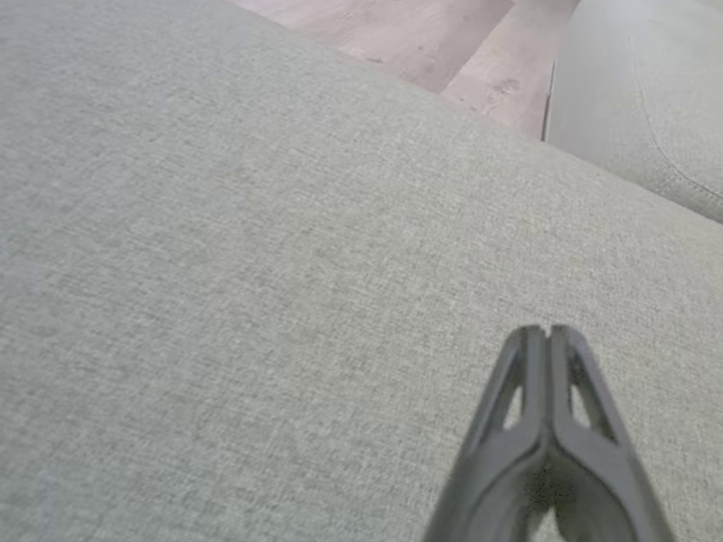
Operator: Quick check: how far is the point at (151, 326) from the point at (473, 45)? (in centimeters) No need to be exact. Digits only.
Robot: 164
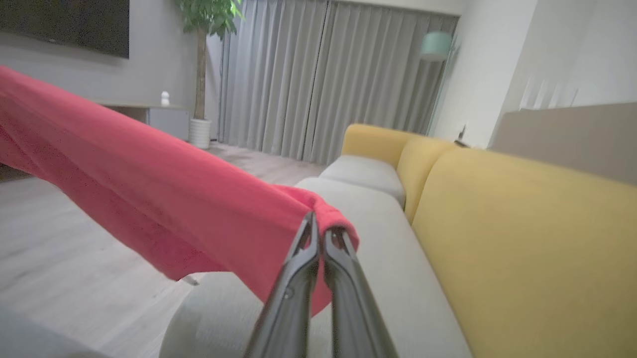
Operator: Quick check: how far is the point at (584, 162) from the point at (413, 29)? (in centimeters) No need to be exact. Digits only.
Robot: 288
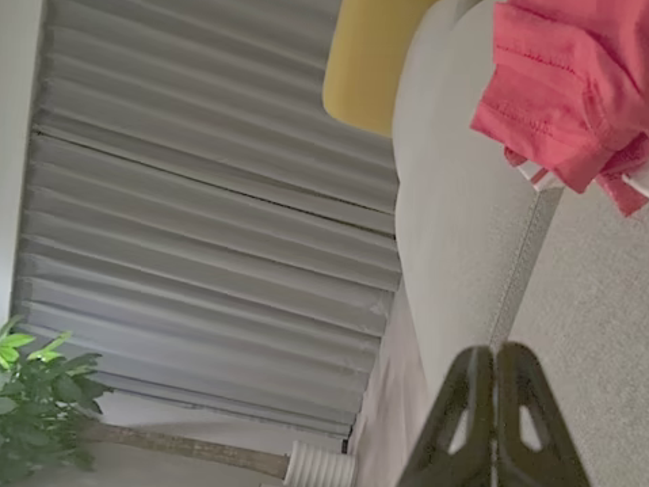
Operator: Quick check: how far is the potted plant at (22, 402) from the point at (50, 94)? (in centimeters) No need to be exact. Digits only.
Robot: 154
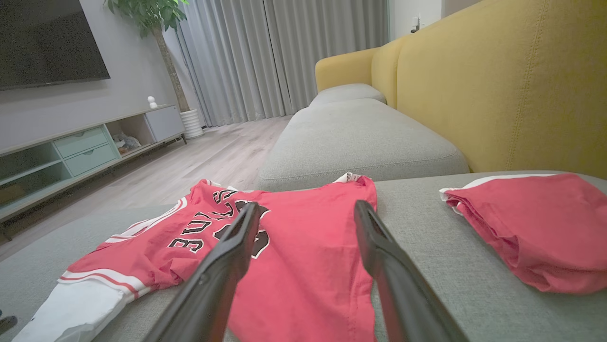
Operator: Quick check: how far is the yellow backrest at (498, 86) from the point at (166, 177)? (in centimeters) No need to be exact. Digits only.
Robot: 203
